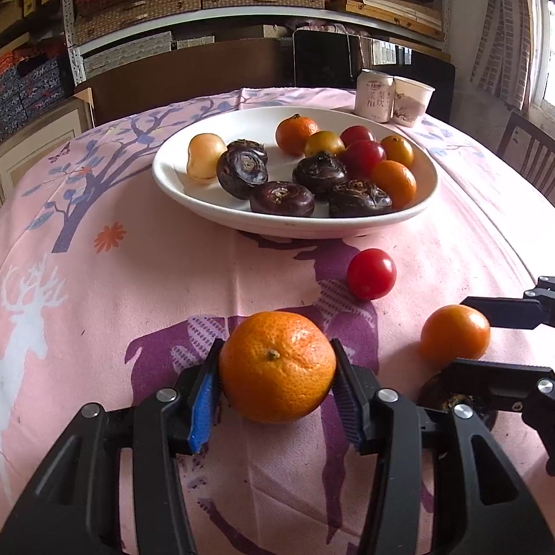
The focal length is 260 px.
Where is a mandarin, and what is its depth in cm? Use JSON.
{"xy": [277, 366], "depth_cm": 8.6}
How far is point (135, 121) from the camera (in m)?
0.38
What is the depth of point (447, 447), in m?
0.06
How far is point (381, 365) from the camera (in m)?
0.12
